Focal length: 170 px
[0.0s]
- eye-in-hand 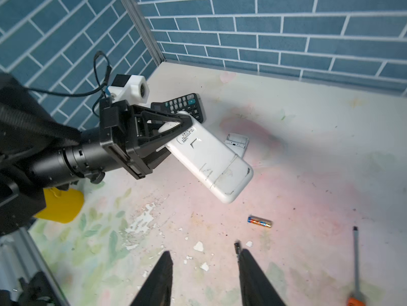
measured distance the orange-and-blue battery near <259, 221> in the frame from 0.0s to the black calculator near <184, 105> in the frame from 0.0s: 364mm
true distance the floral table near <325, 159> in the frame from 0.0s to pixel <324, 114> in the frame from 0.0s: 110mm
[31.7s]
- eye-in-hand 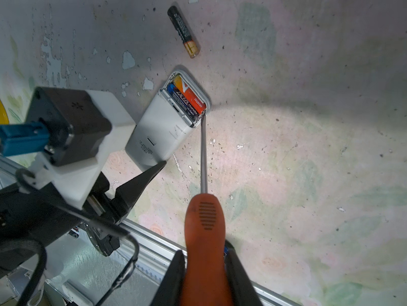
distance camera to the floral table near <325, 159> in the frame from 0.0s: 355mm
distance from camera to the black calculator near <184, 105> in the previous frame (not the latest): 525mm
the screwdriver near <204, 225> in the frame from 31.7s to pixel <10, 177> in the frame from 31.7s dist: 667mm
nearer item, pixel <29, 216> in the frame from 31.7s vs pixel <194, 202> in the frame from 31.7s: Pixel <194, 202> in the frame from 31.7s
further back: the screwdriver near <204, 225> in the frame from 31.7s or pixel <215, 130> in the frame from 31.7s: Pixel <215, 130> in the frame from 31.7s
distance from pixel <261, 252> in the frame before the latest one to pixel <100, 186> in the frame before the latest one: 458mm
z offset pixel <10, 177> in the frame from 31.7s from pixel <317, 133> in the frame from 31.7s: 319mm
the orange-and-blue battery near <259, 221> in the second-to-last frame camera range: 328mm
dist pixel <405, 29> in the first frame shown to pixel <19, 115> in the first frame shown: 574mm
